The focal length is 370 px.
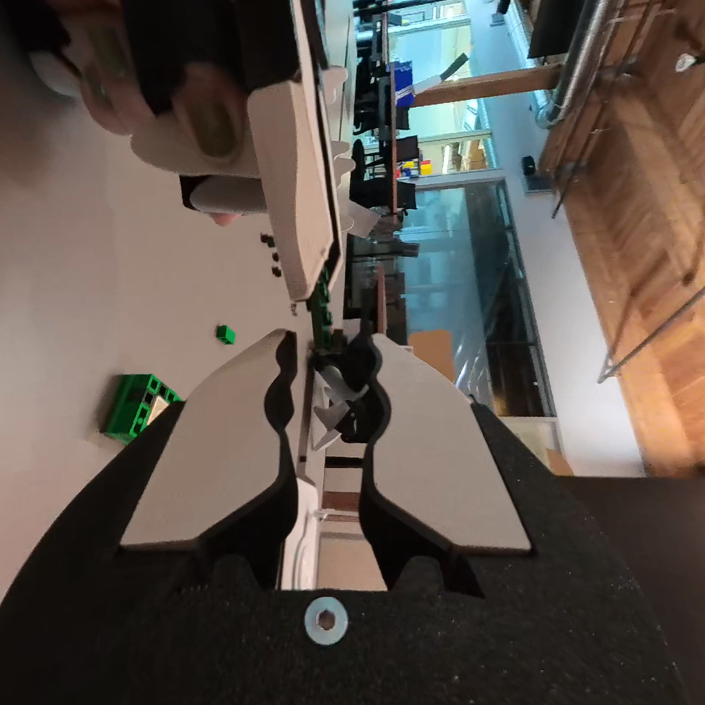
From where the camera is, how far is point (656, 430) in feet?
12.115

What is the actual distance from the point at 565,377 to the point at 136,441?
467.7 cm

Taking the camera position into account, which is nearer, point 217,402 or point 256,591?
point 256,591

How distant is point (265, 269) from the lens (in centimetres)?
39.9

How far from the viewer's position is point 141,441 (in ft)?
0.255

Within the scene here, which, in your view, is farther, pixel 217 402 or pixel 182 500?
pixel 217 402

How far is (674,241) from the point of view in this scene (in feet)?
10.654

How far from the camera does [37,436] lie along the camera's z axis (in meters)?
0.136

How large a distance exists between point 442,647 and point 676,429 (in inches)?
187.32

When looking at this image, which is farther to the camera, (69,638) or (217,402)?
(217,402)

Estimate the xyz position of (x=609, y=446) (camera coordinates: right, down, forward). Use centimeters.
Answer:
(248.1, 91.8, 376.2)

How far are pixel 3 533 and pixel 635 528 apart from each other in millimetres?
655

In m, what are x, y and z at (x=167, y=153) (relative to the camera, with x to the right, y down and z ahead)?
(-0.059, -0.062, 0.114)

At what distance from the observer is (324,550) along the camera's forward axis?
3.637 meters

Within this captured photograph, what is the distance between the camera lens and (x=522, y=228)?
5.146 metres

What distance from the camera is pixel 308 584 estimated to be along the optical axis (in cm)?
50.1

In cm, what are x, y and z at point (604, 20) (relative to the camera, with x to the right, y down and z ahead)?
(234.2, -311.4, 375.7)

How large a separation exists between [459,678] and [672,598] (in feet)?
2.170

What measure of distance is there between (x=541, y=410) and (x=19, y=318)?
452.7cm

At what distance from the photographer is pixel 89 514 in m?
0.063

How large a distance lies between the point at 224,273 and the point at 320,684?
297 millimetres
